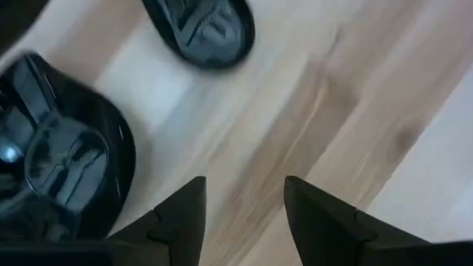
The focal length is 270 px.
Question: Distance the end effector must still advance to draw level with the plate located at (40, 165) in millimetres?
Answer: In the gripper's forward direction, the gap from the tips to the plate located at (40, 165) measures 31 mm.

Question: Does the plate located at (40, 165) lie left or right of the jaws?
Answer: To reach the plate located at (40, 165), the hand has to go left.

